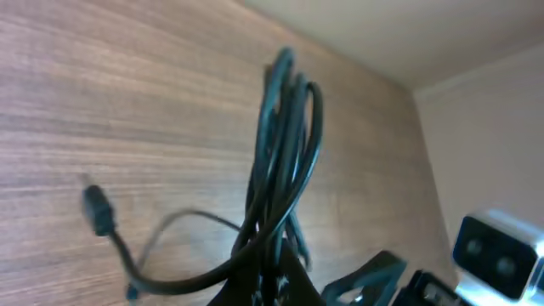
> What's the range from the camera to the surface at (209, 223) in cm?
Around 29.3cm.
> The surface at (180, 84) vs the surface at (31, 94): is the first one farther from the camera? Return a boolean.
True
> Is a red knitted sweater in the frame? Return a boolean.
False
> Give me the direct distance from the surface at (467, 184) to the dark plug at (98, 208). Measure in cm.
Around 82.1cm.
